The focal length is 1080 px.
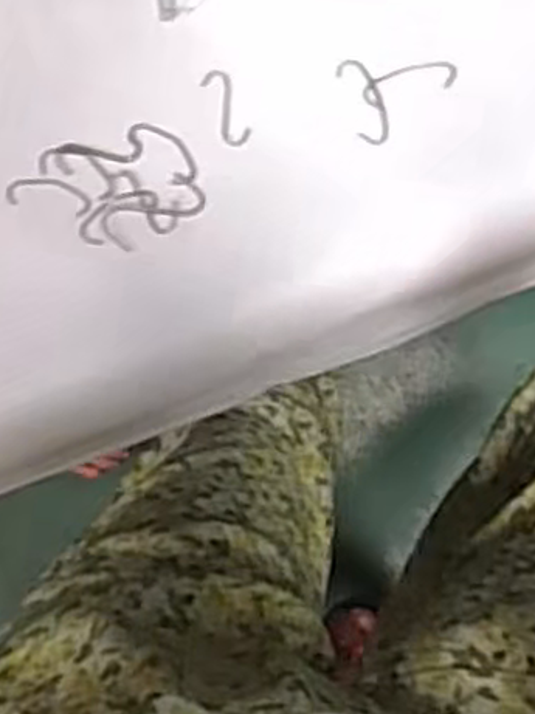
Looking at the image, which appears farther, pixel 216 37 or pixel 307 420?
pixel 307 420

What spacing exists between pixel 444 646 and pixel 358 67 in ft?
0.938

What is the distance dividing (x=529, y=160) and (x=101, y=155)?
0.170 m

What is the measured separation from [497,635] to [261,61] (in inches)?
11.60

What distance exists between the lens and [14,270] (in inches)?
16.62

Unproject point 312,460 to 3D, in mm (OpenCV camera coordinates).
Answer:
(30, 68, 733)

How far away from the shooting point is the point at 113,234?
42.2 cm

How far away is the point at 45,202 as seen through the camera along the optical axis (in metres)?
0.423

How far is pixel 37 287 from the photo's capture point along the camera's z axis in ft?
1.384

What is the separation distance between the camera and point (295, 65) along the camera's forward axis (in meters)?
0.427

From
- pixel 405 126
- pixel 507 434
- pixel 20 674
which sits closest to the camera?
pixel 405 126

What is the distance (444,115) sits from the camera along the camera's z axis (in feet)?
1.390

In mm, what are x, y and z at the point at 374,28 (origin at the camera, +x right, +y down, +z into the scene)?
(43, -133, 427)

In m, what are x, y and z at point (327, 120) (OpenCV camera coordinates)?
(0.024, -0.095, 0.425)

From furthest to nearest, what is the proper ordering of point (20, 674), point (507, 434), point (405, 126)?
1. point (507, 434)
2. point (20, 674)
3. point (405, 126)

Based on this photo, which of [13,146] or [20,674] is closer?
[13,146]

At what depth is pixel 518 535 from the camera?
2.029ft

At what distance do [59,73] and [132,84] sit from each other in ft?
0.097

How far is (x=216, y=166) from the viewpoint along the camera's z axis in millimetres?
423

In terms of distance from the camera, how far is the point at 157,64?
0.427 meters

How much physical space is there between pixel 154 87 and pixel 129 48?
0.019 m

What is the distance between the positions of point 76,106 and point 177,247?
70 mm
